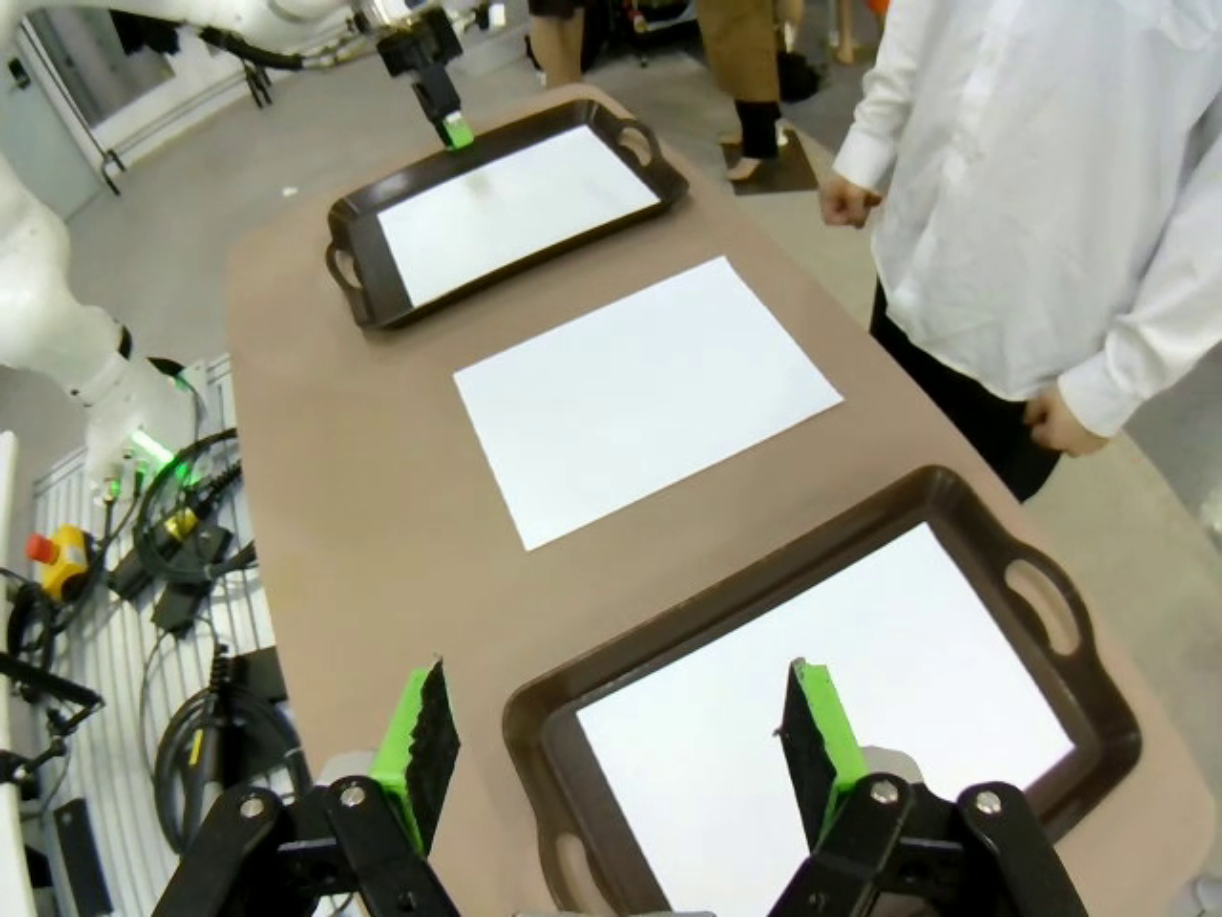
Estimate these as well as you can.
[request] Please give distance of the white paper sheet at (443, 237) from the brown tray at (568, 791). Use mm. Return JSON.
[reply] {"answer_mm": 613}
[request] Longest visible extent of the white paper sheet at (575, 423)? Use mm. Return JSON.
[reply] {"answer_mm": 291}
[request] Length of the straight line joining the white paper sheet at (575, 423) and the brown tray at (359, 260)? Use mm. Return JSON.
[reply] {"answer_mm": 384}
